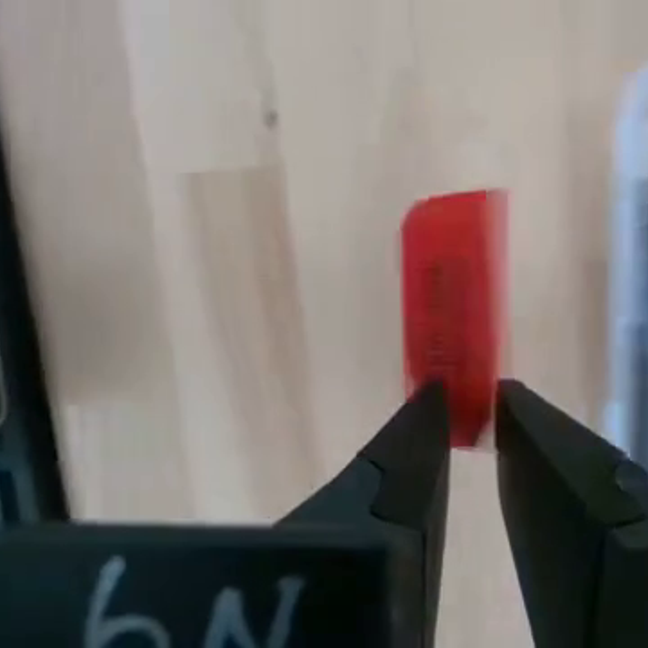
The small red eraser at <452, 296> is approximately 18 mm in width.
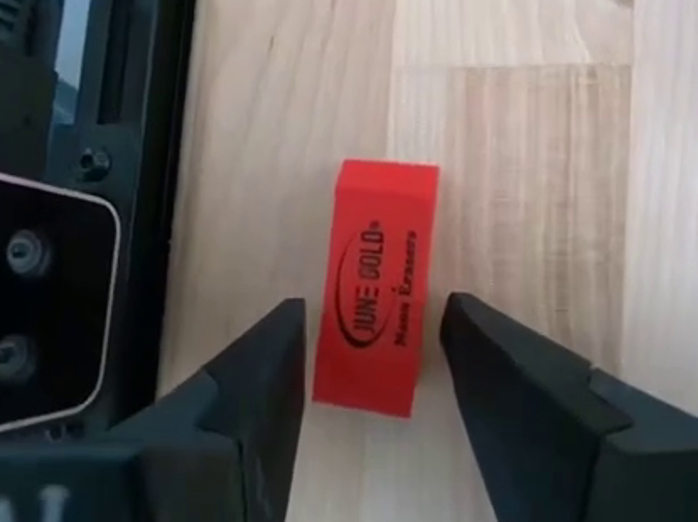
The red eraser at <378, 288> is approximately 17 mm in width.
